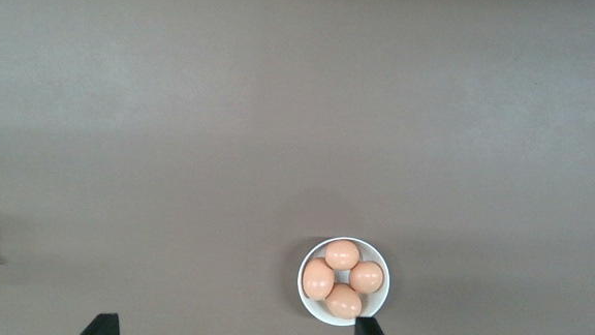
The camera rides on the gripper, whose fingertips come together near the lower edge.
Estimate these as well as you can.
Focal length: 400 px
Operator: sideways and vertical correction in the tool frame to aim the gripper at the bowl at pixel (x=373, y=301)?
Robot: Shift 6.1 inches right and 5.7 inches down.
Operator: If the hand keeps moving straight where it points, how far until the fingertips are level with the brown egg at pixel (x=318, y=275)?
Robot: Around 13.5 inches forward.
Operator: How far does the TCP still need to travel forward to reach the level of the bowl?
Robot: 13.8 inches in the pointing direction.
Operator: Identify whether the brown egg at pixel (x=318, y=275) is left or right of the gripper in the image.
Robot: Pretty sure it's right.
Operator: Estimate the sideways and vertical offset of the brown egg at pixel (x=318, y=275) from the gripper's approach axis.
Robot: Move 3.2 inches right and 4.1 inches down.
